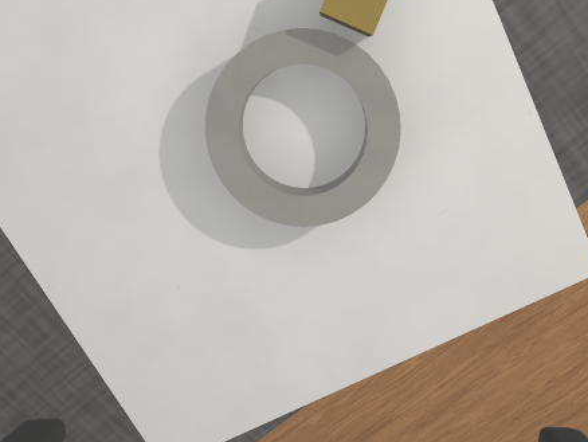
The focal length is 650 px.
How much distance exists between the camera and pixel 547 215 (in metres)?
0.415

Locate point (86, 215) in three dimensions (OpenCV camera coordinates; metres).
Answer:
(-0.134, -0.003, 0.428)

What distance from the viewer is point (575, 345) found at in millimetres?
1098

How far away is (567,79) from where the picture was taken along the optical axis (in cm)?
39.5

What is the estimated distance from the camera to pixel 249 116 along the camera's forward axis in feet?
1.339

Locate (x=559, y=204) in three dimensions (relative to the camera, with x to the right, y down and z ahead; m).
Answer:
(0.170, -0.010, 0.413)

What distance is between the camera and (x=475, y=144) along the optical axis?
0.406 metres

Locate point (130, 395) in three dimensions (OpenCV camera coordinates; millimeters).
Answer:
(-115, 124, 459)

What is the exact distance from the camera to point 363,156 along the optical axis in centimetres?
38.7

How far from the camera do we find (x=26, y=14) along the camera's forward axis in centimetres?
40.0

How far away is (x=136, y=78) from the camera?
0.406m

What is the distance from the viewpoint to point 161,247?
431 mm
